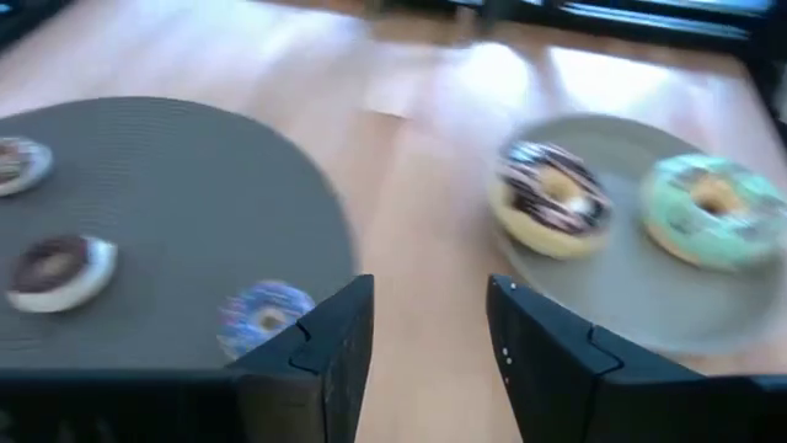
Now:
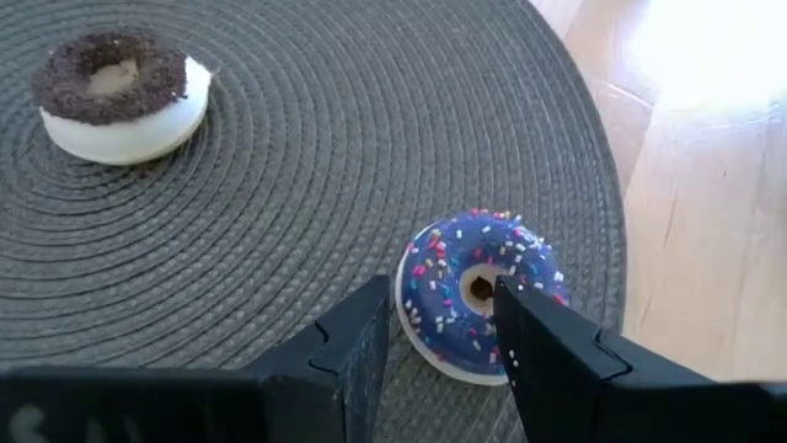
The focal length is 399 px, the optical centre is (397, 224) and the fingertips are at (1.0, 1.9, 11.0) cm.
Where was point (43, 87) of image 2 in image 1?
[13, 280]
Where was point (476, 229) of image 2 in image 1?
[258, 294]
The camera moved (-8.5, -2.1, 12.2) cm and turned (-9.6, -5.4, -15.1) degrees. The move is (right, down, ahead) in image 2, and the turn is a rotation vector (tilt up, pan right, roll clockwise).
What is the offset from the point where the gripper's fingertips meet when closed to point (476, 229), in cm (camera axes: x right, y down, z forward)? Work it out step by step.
In image 1: (258, 294)
Lens distortion: small
With the camera's turn undone = (258, 294) rotated by (9.6, 5.4, 15.1) degrees = (295, 194)
Parallax in x = 295 - 476 = -181 px
Pixels from centre = 295 - 397 = -102 px
Depth = (focal length * move right - pixels from centre * move ahead) / parallax = (399 * (-8.5) - (-102) * 12.2) / (-181) = (-3391.5 - (-1244.4)) / (-181) = -2147.1 / (-181) = 11.9 cm
Right of the camera = (x - centre x) * depth / focal length = (476 - 397) * 11.9 / 399 = 2.4 cm
Down from the camera = (y - centre y) * depth / focal length = (229 - 224) * 11.9 / 399 = 0.1 cm
Offset = (right, down, depth) - fingertips = (2.4, 0.1, 11.9) - (1.0, 1.9, 11.0) = (1.4, -1.8, 0.9) cm
If I closed now, would that point be between the fingertips? maybe
